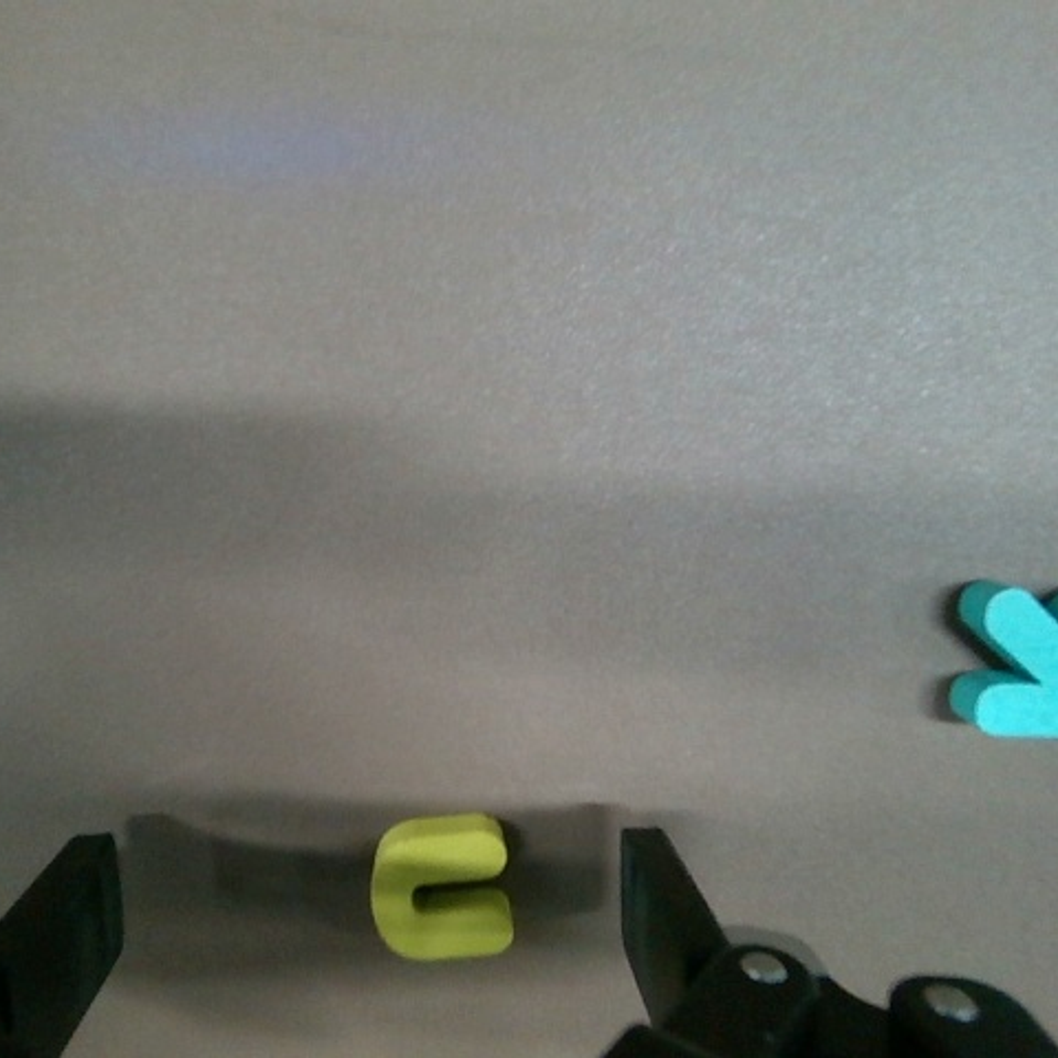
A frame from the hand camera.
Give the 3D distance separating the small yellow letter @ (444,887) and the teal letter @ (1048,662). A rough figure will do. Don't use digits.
eleven centimetres

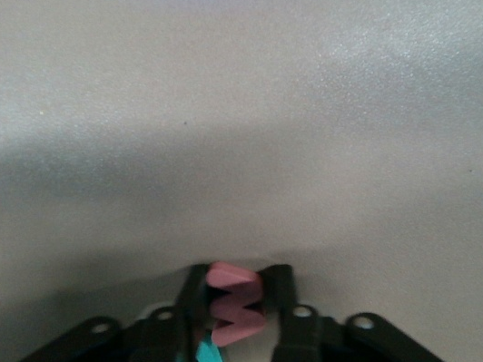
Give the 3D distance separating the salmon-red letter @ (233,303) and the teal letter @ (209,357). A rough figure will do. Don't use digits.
three centimetres

